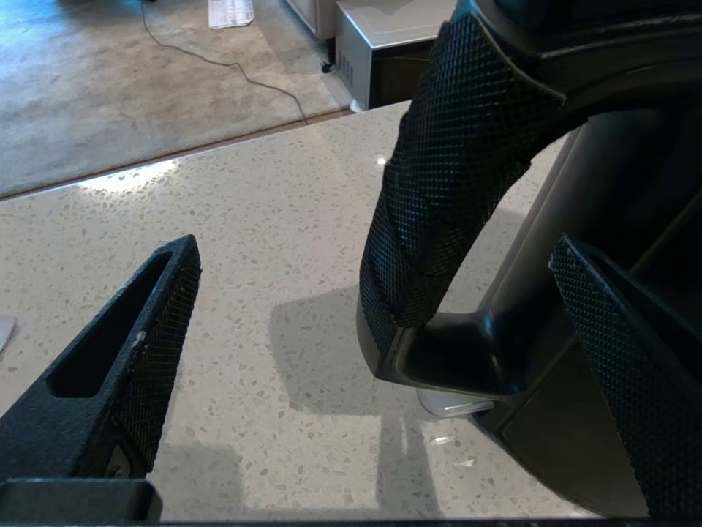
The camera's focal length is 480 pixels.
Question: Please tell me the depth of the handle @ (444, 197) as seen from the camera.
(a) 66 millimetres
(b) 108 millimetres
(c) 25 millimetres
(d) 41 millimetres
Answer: (b) 108 millimetres

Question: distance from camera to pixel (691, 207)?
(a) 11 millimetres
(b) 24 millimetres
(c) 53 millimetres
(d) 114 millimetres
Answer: (d) 114 millimetres

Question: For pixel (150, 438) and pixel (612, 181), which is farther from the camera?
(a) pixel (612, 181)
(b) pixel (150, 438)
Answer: (a) pixel (612, 181)

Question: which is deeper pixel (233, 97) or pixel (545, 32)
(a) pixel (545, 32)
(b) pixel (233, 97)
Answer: (b) pixel (233, 97)

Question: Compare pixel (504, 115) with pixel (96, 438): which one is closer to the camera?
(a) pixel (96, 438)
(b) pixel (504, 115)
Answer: (a) pixel (96, 438)

